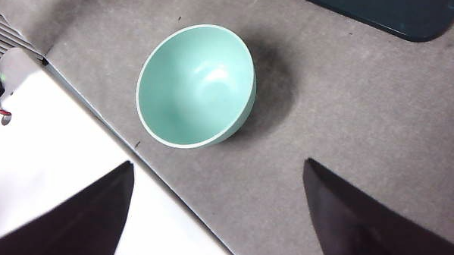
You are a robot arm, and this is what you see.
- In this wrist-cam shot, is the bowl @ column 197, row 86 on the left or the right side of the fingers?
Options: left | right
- left
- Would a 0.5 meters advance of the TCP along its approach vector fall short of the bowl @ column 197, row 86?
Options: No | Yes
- No
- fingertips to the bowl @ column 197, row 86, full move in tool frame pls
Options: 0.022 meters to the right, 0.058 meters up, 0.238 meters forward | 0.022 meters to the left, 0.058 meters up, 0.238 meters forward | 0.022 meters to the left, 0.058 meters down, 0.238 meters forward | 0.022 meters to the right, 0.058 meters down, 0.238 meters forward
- 0.022 meters to the left, 0.058 meters down, 0.238 meters forward
